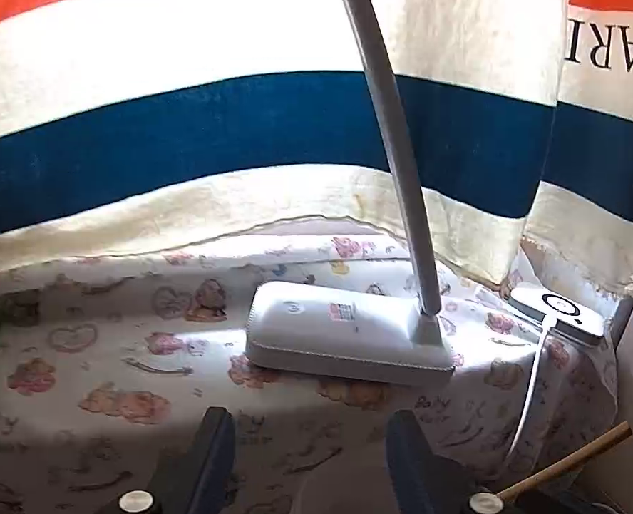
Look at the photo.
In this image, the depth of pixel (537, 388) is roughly 13 inches.
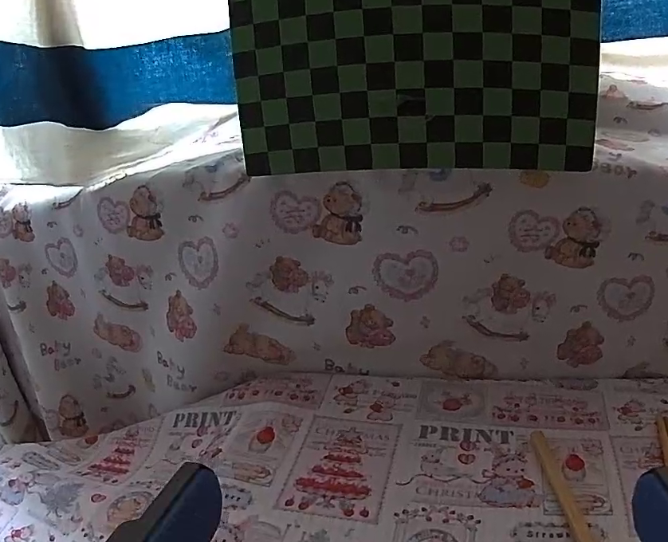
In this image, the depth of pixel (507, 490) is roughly 8 inches.
